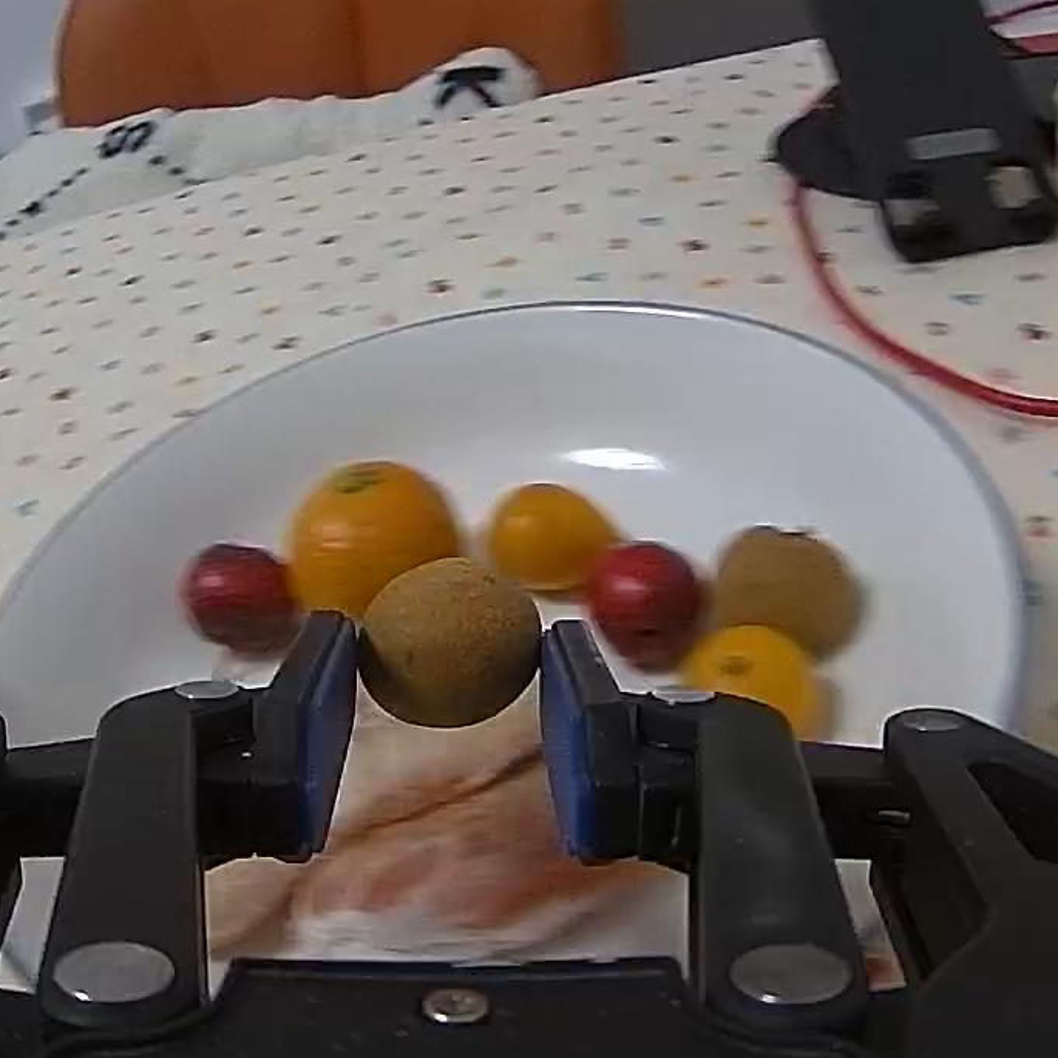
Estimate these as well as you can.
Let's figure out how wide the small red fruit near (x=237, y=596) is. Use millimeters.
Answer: About 26 millimeters.
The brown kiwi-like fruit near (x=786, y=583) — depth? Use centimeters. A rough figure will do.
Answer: About 21 centimeters.
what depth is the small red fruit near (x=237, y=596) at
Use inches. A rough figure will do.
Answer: About 10 inches.
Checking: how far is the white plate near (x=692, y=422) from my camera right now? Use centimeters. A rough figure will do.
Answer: About 27 centimeters.
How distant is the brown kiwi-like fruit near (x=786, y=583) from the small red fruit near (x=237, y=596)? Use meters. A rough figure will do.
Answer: About 0.12 meters.
